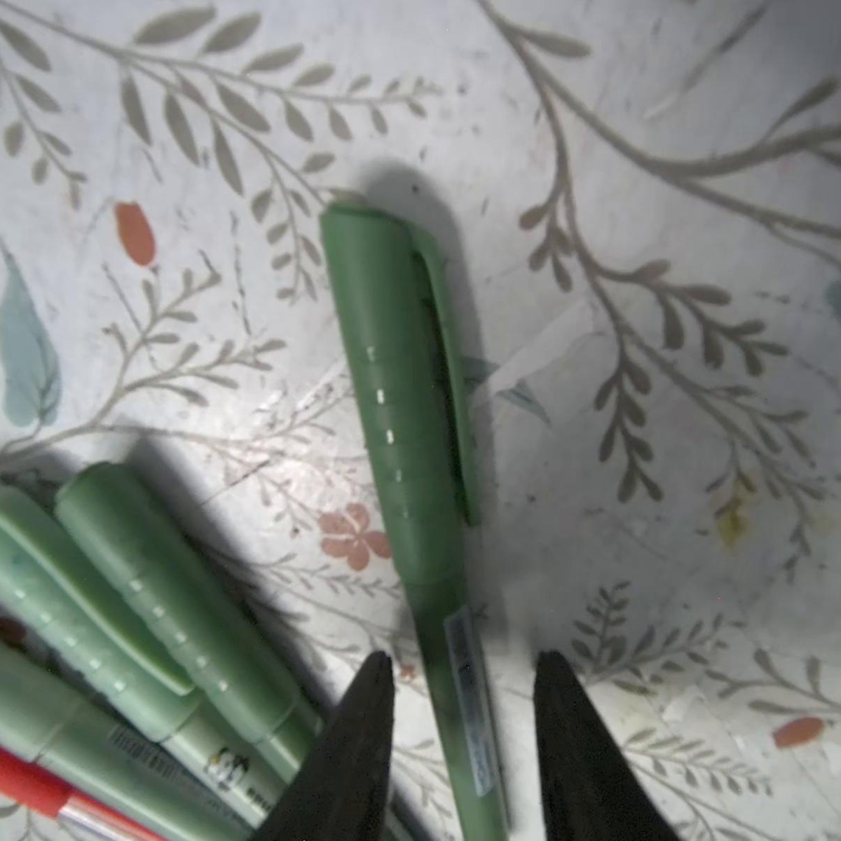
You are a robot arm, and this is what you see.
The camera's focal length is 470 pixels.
Range to the green pen at pixel (387, 267)? I need it in cm. Return JSON.

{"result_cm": 6.8}

Left or right of the gripper: the green pen at pixel (387, 267)? Return JSON.

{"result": "left"}

From the wrist camera's point of view, how high or low is the green pen at pixel (387, 267) relative to the gripper's aim? I need it in cm. Return JSON. Count up as positive.

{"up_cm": 7.5}

